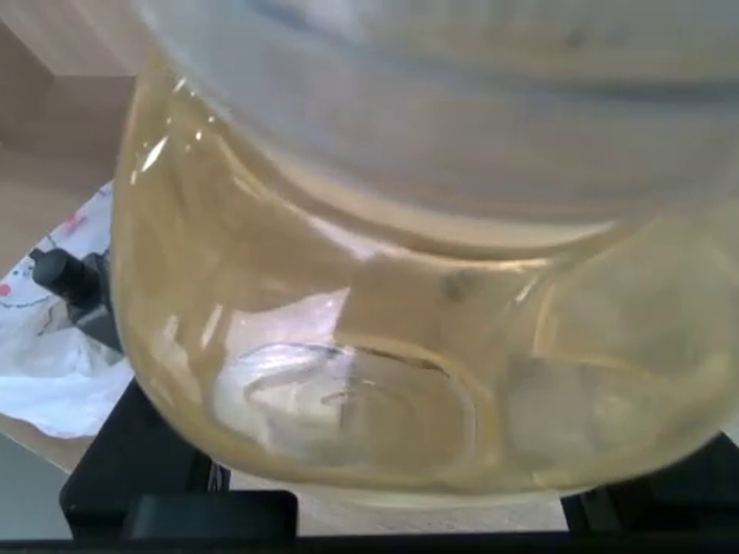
The camera depth at the point at <94, 282> is 38.6 cm.
Between the point at <70, 182> and the point at <3, 367>, the nearer to the camera turns out to be the point at <3, 367>.
The point at <71, 276> appears at a camera distance of 36.8 cm.
The camera sees the point at <96, 330> at a depth of 38.9 cm.
distance from the point at <42, 108> to the point at <96, 330> is roughly 56.9 cm
The distance separating the point at <70, 182> and the point at <71, 276> is roughly 35.2 cm.
From the lens, the point at <42, 108> is about 75.9 cm away.
